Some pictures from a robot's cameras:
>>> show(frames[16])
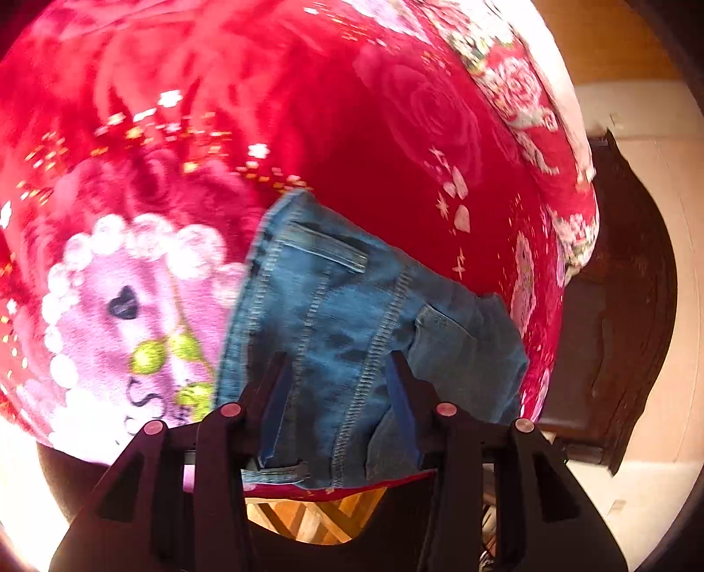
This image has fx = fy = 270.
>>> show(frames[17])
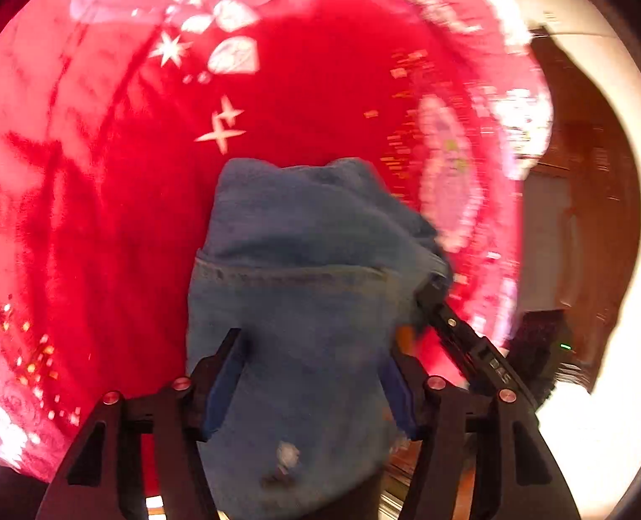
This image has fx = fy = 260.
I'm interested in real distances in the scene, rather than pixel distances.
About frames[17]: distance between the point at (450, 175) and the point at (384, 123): 18.0 cm
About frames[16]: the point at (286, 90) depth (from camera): 15.7 cm
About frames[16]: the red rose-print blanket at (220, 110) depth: 13.2 cm
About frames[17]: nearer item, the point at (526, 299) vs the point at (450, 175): the point at (450, 175)
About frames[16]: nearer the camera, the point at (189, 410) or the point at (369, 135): the point at (189, 410)
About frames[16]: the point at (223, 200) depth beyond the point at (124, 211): 3.6 cm
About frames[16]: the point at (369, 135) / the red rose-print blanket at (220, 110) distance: 12.7 cm
